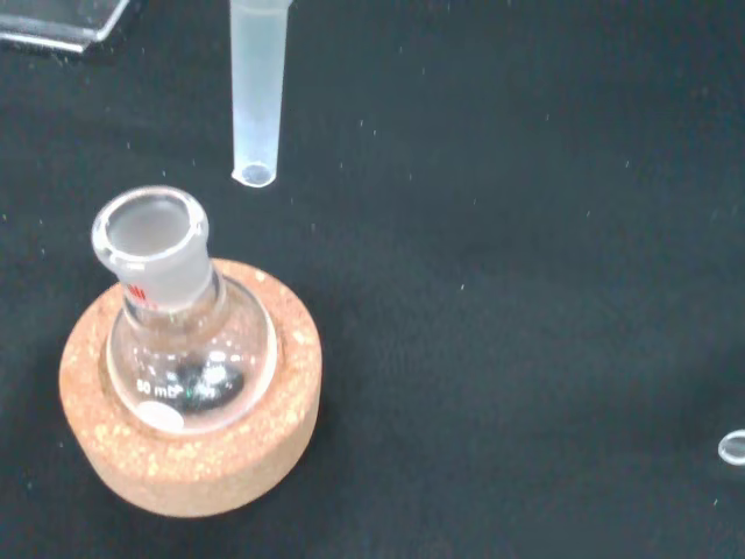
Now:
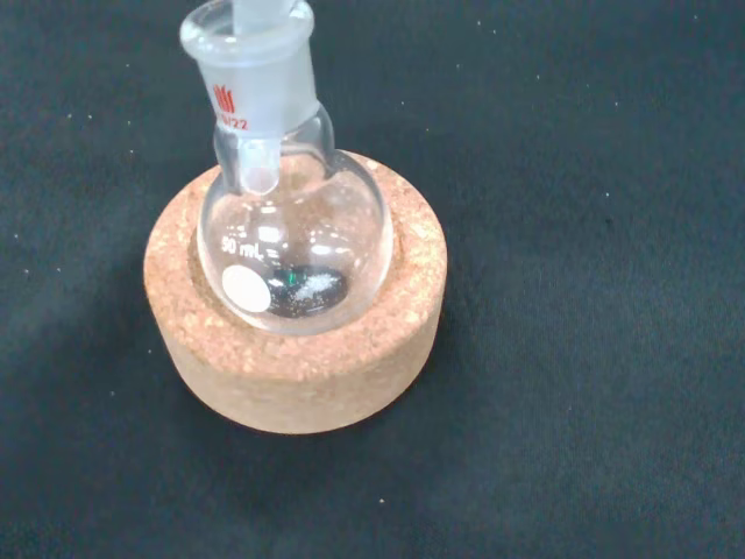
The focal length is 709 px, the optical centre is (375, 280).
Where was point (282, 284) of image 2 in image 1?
[183, 401]
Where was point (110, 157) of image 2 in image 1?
[23, 257]
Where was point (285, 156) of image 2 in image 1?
[183, 306]
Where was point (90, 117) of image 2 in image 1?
[4, 216]
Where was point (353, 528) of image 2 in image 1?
out of view
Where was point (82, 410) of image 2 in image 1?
[3, 502]
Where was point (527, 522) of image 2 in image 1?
out of view
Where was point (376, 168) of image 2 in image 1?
[264, 279]
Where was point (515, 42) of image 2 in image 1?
[390, 145]
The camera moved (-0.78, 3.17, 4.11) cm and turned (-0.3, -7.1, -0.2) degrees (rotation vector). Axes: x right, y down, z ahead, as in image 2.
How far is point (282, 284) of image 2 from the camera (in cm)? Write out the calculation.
Same point in image 1: (183, 401)
Lens distortion: small
Without the rotation = (183, 401) rotated by (0.3, 7.1, 0.2) degrees = (274, 394)
Parallax in y = 394 − 284 = 110 px
Pixels from centre = 394 − 280 = 114 px
Depth = (focal length × move down − pixels from centre × move ahead) ÷ parallax = (709 × 3.17 − 114 × 4.11) ÷ 110 = (2247.53 − 468.54) ÷ 110 = 1778.99 ÷ 110 = 16.2 cm
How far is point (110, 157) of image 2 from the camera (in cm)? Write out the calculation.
Same point in image 1: (23, 257)
Lens distortion: small
Without the rotation = (23, 257) rotated by (0.3, 7.1, 0.2) degrees = (127, 254)
Parallax in y = 254 − 157 = 97 px
Pixels from centre = 254 − 280 = -26 px
Depth = (focal length × move down − pixels from centre × move ahead) ÷ parallax = (709 × 3.17 − (-26) × 4.11) ÷ 97 = (2247.53 − (-106.86)) ÷ 97 = 2354.39 ÷ 97 = 24.3 cm
